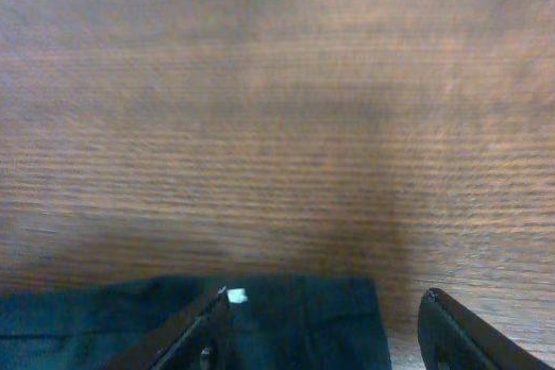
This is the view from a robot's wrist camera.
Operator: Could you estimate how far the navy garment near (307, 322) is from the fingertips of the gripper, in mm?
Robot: The navy garment near (307, 322) lies roughly 23 millimeters from the fingertips.
